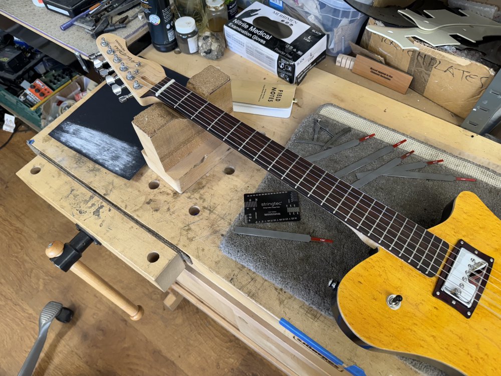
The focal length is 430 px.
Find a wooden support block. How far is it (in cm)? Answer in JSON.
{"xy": [184, 136], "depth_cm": 70.8}
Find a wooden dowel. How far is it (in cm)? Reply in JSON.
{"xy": [98, 283], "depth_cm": 84.7}
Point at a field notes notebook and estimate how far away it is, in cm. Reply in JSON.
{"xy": [262, 98], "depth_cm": 83.0}
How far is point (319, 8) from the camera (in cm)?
86.2
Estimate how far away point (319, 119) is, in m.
0.800
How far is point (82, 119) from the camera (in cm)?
82.4
